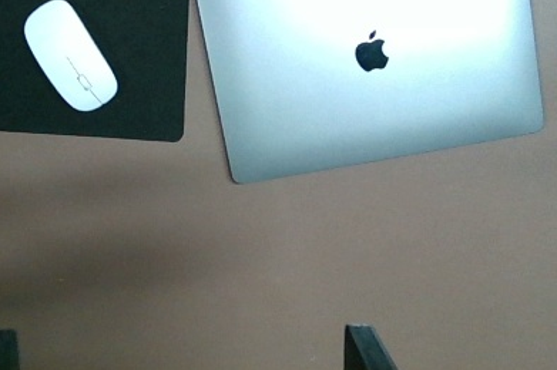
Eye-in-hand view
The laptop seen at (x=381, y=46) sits 41.9 cm from the gripper's fingertips.
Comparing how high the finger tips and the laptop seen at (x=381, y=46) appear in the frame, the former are lower.
